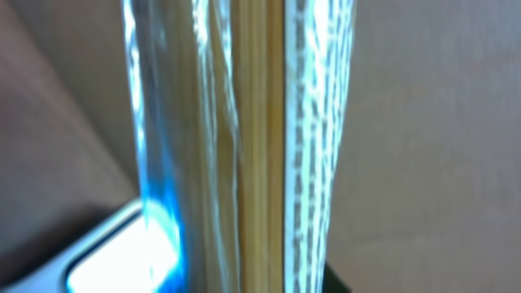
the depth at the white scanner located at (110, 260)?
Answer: 20.7 cm.
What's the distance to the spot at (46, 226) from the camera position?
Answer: 24.0 cm.
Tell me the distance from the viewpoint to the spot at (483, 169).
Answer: 20.1 cm.
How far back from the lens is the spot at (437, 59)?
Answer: 18.4 cm.
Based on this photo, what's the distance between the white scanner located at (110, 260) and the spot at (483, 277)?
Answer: 32.2 cm.
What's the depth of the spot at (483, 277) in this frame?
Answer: 23.5 cm.
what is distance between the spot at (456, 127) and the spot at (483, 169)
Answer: 4.1 cm.
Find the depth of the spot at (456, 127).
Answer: 19.6 cm.
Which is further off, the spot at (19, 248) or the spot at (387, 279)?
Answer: The spot at (387, 279).
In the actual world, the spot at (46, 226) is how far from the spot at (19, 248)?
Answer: 2.4 cm.
